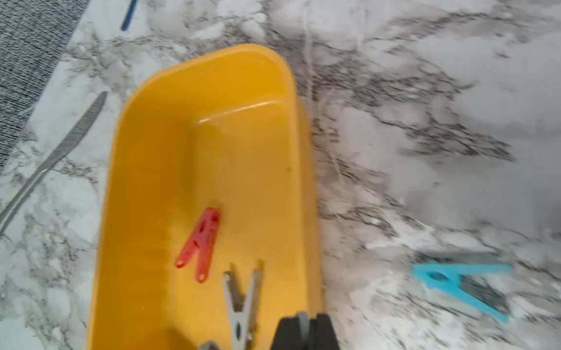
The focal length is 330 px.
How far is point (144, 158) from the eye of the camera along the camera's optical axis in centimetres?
29.2

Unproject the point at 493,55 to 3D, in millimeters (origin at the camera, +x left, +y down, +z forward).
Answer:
(-155, -81, 221)

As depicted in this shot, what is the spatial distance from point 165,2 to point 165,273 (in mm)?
297

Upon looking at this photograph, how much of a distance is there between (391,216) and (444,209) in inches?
1.40

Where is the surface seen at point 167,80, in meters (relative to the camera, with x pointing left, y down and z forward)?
(0.092, -0.074, 0.272)

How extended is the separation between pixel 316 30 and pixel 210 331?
25.8cm

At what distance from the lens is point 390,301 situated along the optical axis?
22.0cm

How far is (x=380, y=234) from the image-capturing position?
0.760ft

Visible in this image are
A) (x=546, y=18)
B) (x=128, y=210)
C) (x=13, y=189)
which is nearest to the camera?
(x=546, y=18)

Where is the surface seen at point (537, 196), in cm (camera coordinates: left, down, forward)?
(-16.2, 1.2, 19.4)

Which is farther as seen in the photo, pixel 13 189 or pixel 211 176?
pixel 13 189

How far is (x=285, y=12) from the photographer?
1.026 ft

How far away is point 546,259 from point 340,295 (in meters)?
0.129

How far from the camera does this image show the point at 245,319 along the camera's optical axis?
0.249m

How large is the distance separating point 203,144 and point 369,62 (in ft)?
0.548

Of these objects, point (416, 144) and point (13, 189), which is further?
point (13, 189)

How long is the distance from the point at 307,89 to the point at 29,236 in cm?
36.5

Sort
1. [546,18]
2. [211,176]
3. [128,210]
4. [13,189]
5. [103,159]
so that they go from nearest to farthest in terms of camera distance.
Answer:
[546,18] → [128,210] → [211,176] → [103,159] → [13,189]

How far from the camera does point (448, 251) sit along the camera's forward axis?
0.210 m

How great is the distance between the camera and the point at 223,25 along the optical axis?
1.137ft

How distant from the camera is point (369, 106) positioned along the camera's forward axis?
255mm

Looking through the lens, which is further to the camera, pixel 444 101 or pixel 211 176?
pixel 211 176

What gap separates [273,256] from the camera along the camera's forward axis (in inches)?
10.32
